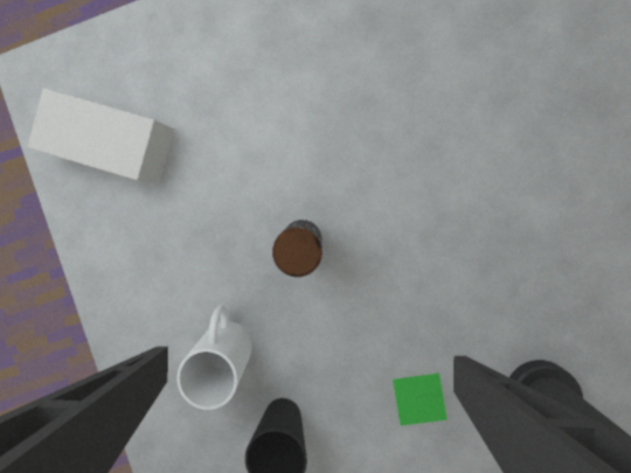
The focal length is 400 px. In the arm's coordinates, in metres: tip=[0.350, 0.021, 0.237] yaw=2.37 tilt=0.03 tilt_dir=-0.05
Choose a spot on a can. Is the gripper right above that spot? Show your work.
Can: pixel (298, 249)
Spot straight below the gripper: (316, 252)
Offset right in the image ~ -0.019 m
Offset up in the image ~ 0.004 m
Image right, in the arm's axes = (cos(yaw), sin(yaw)) = (cos(2.37), sin(2.37)) = (-0.717, 0.697)
Image up, in the arm's axes = (-sin(yaw), cos(yaw)) = (-0.697, -0.717)
Move = offset right * image right + offset up * image up = -0.019 * (-0.717, 0.697) + 0.004 * (-0.697, -0.717) = (0.011, -0.016) m
New position = tip + move = (0.350, 0.021) + (0.011, -0.016) = (0.361, 0.005) m
Distance to move = sqrt(0.011**2 + (-0.016)**2) = 0.019 m
Lined up (within 0.02 m)? 0.019 < 0.02, so yes
